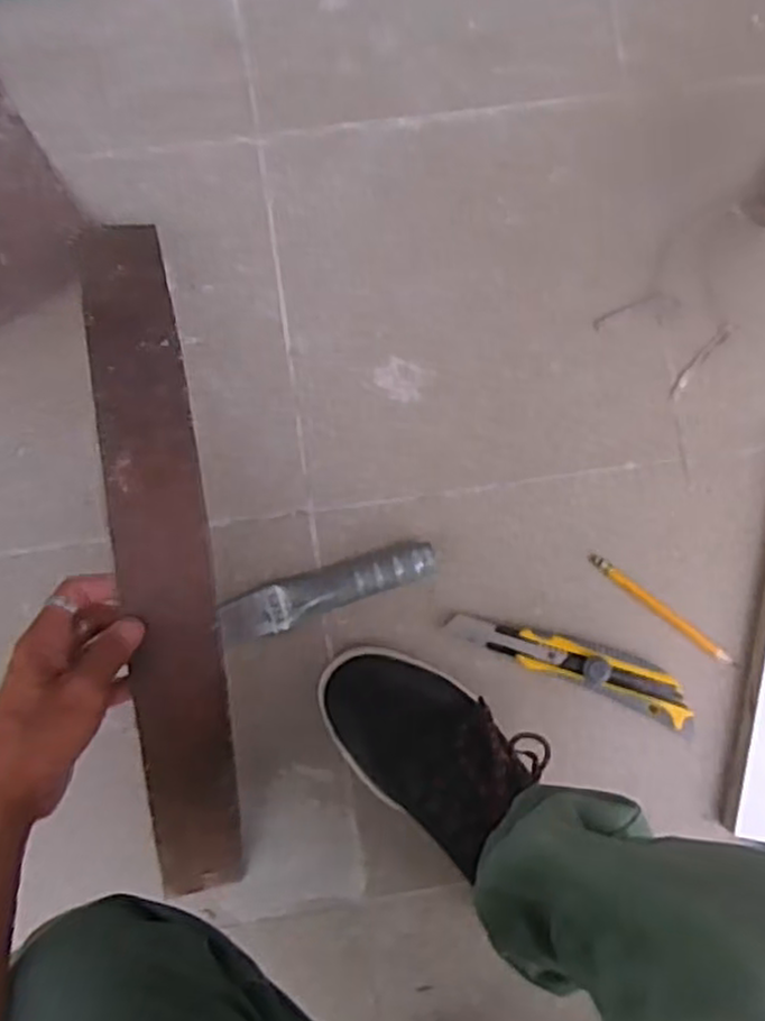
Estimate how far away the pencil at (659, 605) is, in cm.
62.4
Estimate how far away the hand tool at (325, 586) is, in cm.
60.5
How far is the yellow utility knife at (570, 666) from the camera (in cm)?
61.4
